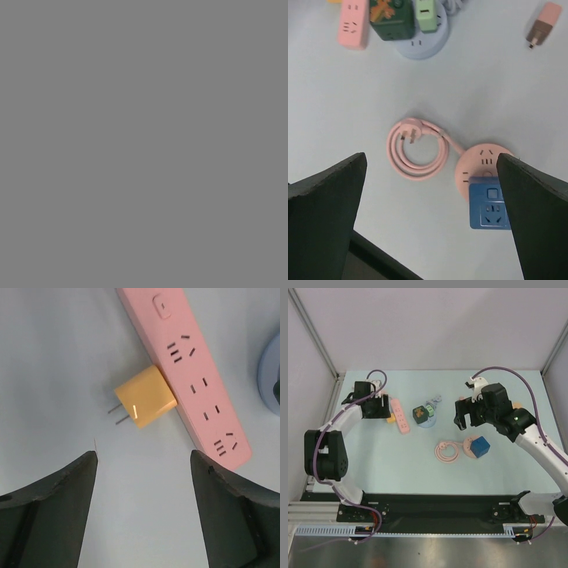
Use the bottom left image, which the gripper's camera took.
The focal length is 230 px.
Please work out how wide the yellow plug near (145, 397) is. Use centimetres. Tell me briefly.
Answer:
Just about 4 cm.
